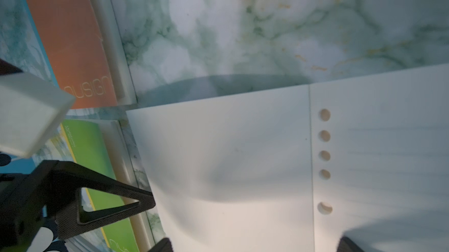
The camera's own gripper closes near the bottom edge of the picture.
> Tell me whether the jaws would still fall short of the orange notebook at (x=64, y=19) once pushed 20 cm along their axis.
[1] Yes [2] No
2
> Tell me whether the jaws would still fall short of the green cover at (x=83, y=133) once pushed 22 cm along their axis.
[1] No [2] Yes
1
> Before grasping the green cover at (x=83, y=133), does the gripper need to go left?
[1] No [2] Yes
2
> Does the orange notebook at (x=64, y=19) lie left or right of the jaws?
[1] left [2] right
1
